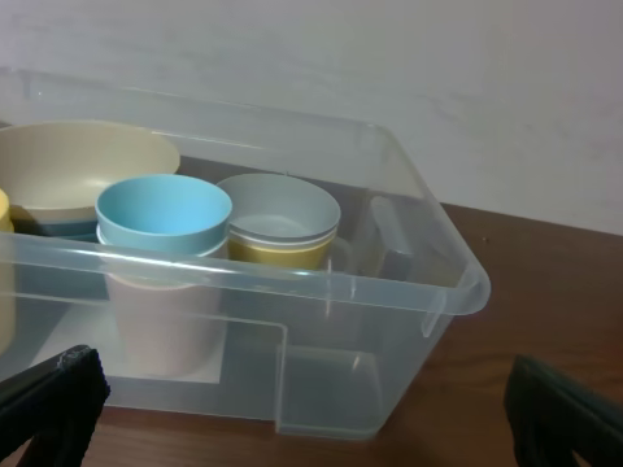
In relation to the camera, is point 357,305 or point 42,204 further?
point 42,204

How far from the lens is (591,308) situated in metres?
0.45

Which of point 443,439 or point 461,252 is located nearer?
point 461,252

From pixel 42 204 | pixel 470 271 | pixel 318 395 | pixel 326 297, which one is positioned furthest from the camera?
pixel 42 204

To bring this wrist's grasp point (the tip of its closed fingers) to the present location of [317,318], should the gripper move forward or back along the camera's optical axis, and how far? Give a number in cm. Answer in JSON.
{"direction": "forward", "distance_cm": 11.2}

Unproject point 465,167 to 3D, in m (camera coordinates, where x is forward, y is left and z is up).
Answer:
(0.610, -0.221, 0.094)

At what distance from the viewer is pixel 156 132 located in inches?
16.31

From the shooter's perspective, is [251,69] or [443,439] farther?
[251,69]

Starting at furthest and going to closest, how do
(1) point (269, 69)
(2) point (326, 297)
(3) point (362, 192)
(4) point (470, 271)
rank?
1. (1) point (269, 69)
2. (3) point (362, 192)
3. (4) point (470, 271)
4. (2) point (326, 297)

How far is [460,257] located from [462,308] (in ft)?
0.13

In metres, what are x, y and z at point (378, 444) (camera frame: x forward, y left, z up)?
(0.276, -0.044, -0.138)

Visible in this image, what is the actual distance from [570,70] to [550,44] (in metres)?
0.04

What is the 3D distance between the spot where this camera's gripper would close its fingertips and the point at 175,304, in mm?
121

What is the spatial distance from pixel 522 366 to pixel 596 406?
0.83 inches

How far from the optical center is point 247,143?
42.4 cm

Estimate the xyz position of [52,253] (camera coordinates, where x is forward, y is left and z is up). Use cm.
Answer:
(17.2, 10.8, -0.8)

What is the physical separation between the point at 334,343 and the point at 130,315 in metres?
0.10

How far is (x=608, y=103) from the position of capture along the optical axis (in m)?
0.56

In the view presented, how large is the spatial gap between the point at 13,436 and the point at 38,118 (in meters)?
0.43

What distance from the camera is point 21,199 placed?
0.35 metres

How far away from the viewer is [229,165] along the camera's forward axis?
1.415 feet

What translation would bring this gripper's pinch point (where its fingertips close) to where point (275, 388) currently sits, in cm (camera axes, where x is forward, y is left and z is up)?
(15.5, 1.8, -5.8)

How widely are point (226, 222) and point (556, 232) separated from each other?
0.54 m

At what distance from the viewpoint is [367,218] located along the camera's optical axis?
37.8cm

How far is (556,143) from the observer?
0.59m

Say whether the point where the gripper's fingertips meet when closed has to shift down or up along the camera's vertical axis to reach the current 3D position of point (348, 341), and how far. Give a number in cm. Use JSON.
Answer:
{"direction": "down", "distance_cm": 2.2}

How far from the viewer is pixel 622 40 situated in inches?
20.59
